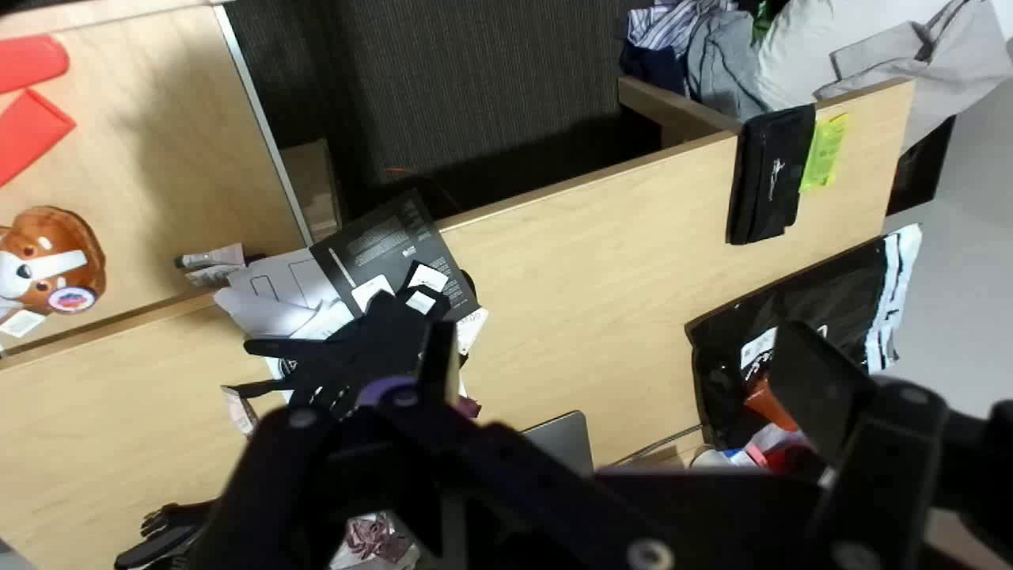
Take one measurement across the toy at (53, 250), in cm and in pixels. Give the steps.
True span: about 10.3 cm
Opposite edges: (53, 206), (53, 313)
Apparent span = 313 - 206 = 107 px
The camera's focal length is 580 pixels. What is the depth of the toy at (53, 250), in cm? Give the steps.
Distance from the camera = focal length * true span / apparent span = 580 * 10.3 / 107 = 55.8 cm
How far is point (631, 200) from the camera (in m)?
0.70
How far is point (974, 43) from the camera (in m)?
1.07
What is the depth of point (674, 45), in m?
1.36
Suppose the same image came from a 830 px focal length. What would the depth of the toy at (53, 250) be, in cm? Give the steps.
Distance from the camera = focal length * true span / apparent span = 830 * 10.3 / 107 = 79.9 cm
